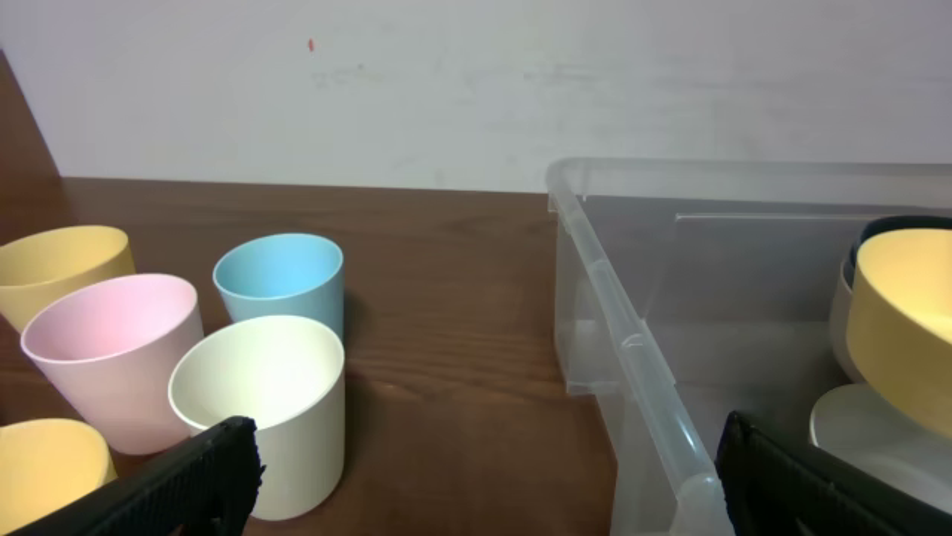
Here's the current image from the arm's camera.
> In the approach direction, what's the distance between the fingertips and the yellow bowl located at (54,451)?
2.9 inches
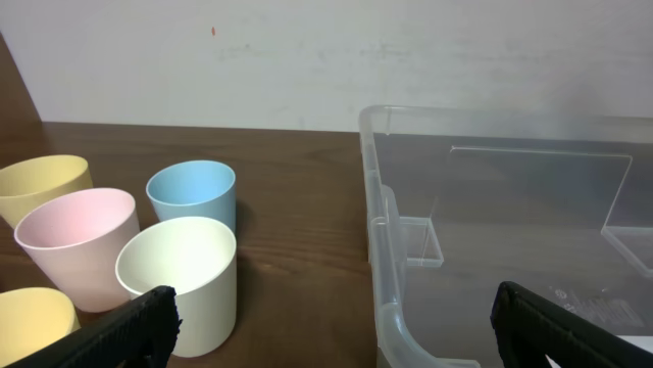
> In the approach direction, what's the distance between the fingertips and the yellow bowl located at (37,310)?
2.9 inches
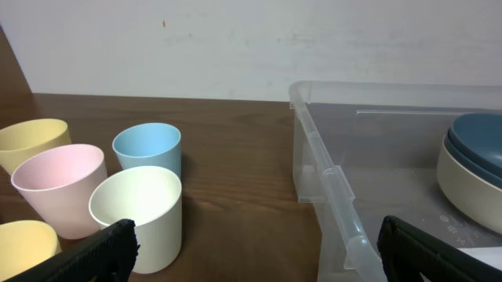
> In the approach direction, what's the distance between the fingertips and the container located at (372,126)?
9.9 inches
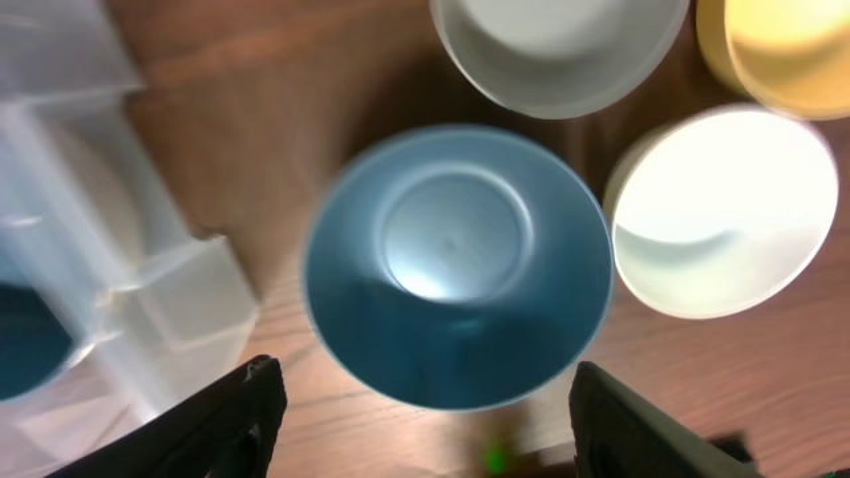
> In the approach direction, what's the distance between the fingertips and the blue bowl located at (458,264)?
7.6 inches
